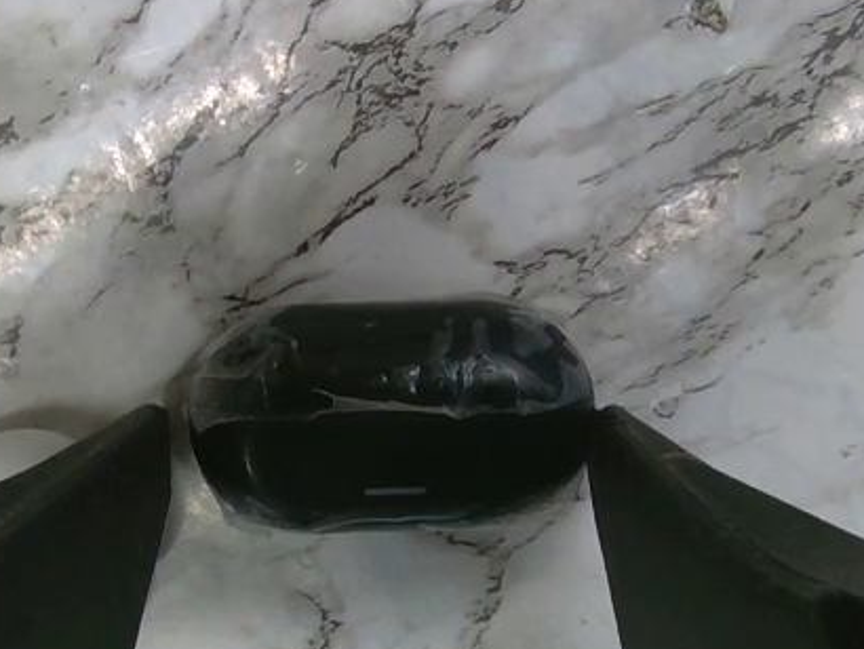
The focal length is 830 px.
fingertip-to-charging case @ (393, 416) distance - 0.023 m
